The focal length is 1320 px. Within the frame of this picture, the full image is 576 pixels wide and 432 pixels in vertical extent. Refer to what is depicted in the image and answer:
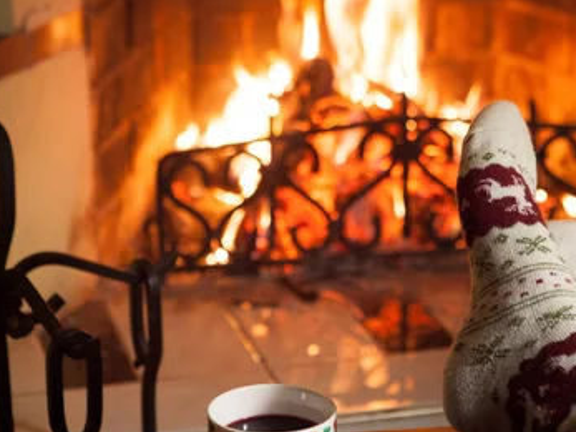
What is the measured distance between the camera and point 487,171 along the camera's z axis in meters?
0.81

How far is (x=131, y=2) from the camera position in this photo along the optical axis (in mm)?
1841

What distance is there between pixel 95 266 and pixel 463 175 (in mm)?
374

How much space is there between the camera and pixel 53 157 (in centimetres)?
165

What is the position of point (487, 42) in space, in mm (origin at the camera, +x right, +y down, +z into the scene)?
(312, -272, 2077)

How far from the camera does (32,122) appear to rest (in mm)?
1595

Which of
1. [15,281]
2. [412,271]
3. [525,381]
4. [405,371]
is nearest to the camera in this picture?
[525,381]

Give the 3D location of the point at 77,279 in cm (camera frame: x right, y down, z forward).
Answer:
(-28, 8, 172)

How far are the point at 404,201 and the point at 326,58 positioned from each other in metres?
0.26

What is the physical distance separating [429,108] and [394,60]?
0.34 feet

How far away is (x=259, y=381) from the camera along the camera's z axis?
59.0 inches

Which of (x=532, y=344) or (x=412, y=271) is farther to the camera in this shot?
(x=412, y=271)

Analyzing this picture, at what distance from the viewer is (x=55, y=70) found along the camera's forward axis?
1.64 metres

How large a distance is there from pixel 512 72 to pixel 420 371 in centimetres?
71

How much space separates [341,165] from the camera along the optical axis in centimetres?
188

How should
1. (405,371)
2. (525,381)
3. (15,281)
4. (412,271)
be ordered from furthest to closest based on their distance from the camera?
(412,271) > (405,371) > (15,281) > (525,381)

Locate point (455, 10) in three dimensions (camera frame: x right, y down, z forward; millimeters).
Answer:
(258, -316, 2039)

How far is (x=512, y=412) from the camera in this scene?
2.25 ft

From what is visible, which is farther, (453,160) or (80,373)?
(453,160)

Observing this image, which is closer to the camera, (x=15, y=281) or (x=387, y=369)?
(x=15, y=281)

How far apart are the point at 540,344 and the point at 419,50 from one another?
1.37 m

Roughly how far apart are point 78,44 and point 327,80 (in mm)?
375

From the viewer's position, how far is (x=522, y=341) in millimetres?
699
